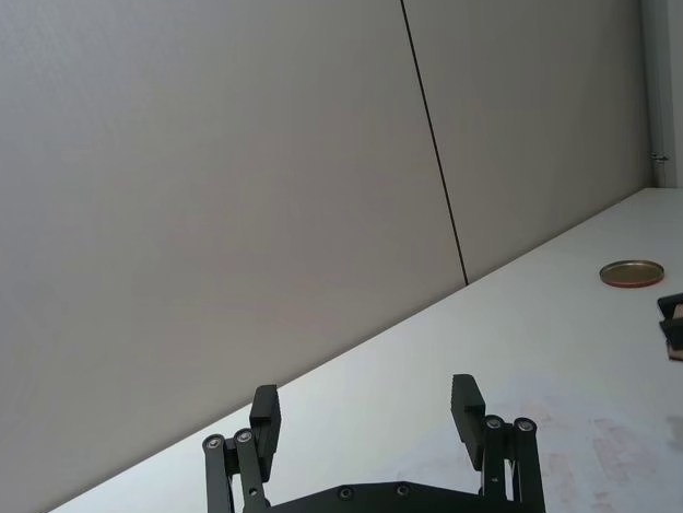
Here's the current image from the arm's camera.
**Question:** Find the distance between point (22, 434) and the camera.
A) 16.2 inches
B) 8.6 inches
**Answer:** A

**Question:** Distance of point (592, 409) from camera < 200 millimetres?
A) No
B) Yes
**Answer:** A

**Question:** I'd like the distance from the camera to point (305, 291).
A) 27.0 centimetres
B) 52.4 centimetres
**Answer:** B

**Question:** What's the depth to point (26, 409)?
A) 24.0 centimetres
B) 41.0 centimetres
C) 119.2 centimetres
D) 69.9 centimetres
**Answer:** B

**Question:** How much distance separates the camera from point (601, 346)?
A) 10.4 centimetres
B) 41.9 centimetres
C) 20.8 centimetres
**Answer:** B

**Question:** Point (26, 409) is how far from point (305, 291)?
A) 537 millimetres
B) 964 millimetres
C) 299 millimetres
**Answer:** C

